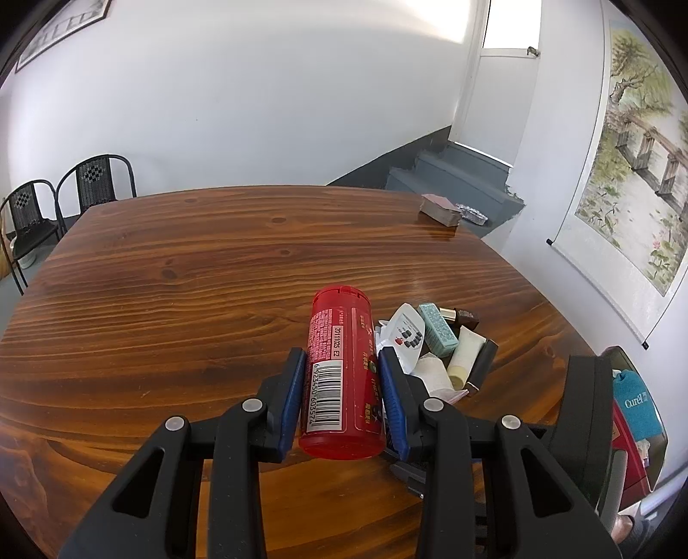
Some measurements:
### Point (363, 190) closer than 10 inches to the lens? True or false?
false

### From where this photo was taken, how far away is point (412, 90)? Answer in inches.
57.8 inches

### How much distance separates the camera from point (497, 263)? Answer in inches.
19.8 inches

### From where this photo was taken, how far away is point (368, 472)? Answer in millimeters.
167 millimeters

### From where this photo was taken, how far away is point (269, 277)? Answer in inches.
13.0 inches

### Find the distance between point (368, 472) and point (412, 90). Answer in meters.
2.102 meters

